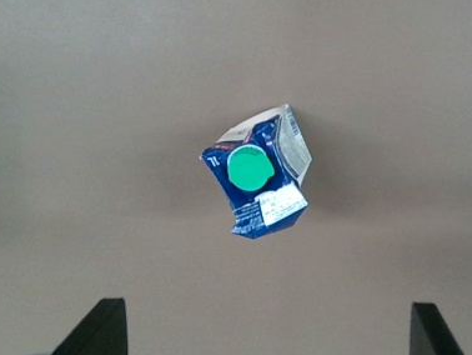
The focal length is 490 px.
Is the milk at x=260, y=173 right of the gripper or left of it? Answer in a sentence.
From the hand's current position, the milk at x=260, y=173 is to the left.
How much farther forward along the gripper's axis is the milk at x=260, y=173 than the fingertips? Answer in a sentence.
The forward offset of the milk at x=260, y=173 from the gripper's fingertips along the gripper's axis is 225 millimetres.
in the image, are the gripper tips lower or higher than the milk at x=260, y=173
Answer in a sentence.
The gripper tips are lower in the image.
